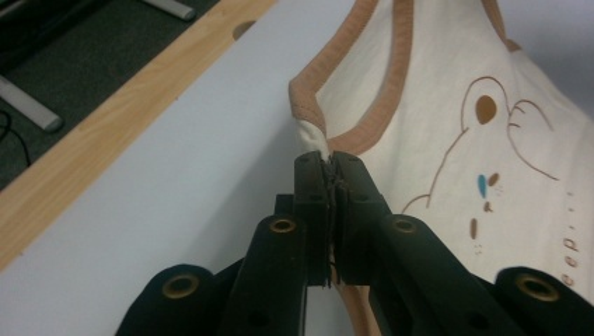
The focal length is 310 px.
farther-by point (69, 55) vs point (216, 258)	1.111 m
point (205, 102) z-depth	0.332 m
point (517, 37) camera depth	0.352 m
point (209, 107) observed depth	0.328 m
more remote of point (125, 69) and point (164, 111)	point (125, 69)
